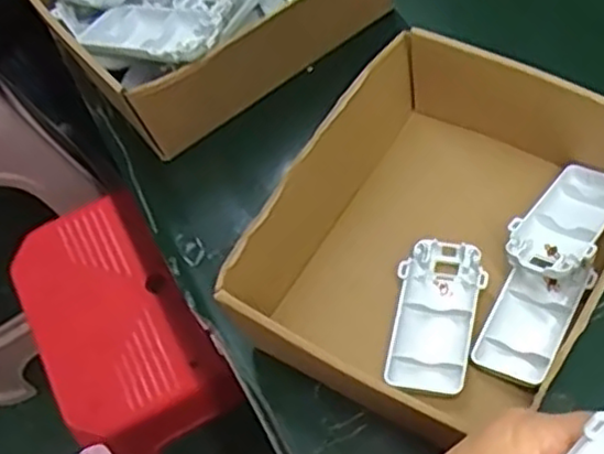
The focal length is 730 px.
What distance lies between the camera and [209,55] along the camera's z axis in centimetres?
48.2

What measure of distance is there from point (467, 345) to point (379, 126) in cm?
15.5

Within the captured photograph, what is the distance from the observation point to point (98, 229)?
853mm

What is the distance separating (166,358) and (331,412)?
0.37 meters

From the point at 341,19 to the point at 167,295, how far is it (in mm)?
378

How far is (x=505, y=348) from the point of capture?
0.40 metres

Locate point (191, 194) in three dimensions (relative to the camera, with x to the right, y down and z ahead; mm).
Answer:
(-69, -19, 515)

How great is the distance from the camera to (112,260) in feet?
2.79

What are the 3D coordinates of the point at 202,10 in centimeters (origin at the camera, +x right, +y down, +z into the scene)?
(-5.7, -13.4, 49.9)

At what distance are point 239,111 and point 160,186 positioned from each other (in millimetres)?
75

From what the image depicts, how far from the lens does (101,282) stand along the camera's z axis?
846 millimetres

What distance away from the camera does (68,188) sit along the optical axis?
1107mm

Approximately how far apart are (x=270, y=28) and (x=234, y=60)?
3.1 cm

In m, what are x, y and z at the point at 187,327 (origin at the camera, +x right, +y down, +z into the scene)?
(-0.110, 0.104, 0.758)

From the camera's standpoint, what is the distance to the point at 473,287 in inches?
16.52

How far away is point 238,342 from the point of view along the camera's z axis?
1.485 feet

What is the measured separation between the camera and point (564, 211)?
0.43 metres
